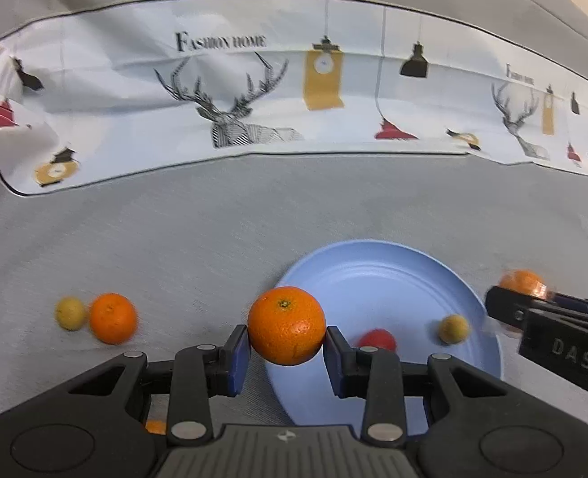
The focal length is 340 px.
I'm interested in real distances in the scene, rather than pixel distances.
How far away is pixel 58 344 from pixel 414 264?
1.033 feet

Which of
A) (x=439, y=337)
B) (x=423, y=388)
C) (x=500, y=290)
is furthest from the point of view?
(x=439, y=337)

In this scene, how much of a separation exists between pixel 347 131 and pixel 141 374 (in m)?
0.449

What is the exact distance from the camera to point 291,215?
0.335 metres

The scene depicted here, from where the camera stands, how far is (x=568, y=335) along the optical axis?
3.55 inches

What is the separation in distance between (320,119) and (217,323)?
1.128 feet

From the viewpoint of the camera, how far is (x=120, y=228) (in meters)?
0.290

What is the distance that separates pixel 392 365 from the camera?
0.088m

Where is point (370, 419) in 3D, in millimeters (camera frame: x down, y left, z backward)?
(38, -16, -62)

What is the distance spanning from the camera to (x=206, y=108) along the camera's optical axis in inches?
17.49

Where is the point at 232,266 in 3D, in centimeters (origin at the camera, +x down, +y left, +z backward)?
(2.3, 5.3, -28.4)

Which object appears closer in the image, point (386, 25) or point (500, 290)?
point (500, 290)

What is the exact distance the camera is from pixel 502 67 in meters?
0.516

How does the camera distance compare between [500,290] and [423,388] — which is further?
[500,290]

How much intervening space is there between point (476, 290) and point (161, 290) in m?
0.297

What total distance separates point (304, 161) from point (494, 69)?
476 millimetres

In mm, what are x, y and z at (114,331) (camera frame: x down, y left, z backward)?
(64, 128, -206)

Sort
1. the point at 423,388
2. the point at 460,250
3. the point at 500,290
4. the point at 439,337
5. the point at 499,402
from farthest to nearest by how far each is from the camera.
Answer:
1. the point at 460,250
2. the point at 439,337
3. the point at 500,290
4. the point at 423,388
5. the point at 499,402

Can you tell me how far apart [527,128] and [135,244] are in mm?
811

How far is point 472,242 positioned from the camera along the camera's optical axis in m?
0.346

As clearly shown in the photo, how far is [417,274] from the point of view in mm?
293

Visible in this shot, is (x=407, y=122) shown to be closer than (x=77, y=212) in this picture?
No

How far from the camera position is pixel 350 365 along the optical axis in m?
0.100
